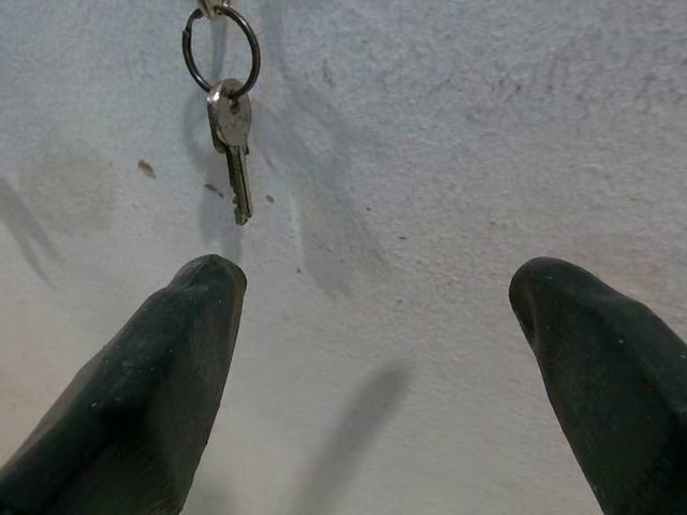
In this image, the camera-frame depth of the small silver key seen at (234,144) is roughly 137mm.
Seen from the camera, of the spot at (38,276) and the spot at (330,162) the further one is the spot at (38,276).
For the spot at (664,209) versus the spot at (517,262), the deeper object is the spot at (517,262).
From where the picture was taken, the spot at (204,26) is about 131mm away.
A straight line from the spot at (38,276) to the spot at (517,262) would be 278mm long.
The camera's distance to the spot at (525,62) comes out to 101mm.
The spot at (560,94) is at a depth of 102mm.
